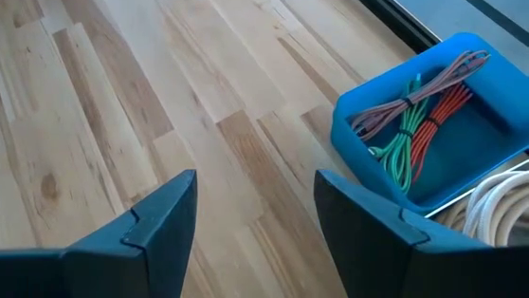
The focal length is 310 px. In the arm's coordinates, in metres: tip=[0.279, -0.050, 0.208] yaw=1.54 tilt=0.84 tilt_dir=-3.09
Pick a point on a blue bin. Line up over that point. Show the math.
Blue bin: at (482, 137)
Going straight down, the gripper lands at: (262, 250)
Gap right in the image ≈ 0.251 m
Gap up in the image ≈ 0.117 m
Image right, in the arm's axes = (cos(yaw), sin(yaw)) = (cos(1.54), sin(1.54)) = (0.031, 1.000)
Image up, in the arm's axes = (-sin(yaw), cos(yaw)) = (-1.000, 0.031)
Move = gap right × image right + gap up × image up = 0.251 × (0.031, 1.000) + 0.117 × (-1.000, 0.031) = (-0.109, 0.255) m
Target = tip + move = (0.279, -0.050) + (-0.109, 0.255) = (0.170, 0.205) m
Length of the move = √((-0.109)² + 0.255²) = 0.277 m
Lined up before the move (within 0.02 m)? 0.277 ≥ 0.02, so no
